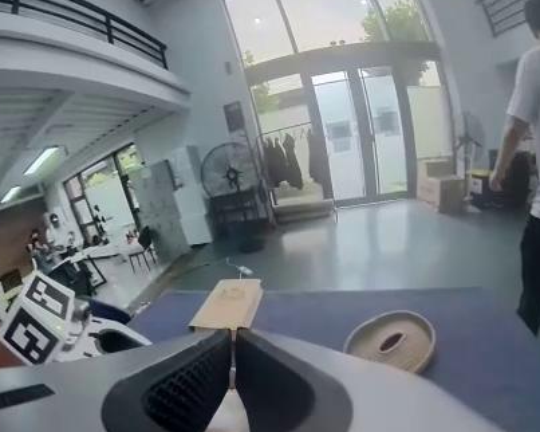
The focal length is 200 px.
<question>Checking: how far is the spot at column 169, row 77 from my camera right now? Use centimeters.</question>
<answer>235.7 cm.</answer>
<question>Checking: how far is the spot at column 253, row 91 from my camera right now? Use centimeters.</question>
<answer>307.4 cm.</answer>
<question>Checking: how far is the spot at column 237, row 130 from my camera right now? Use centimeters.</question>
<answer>307.0 cm.</answer>
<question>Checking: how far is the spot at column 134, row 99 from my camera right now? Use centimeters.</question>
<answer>201.2 cm.</answer>
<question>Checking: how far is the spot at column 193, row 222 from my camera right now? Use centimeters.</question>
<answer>311.5 cm.</answer>
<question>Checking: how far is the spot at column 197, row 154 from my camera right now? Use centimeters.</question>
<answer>319.9 cm.</answer>
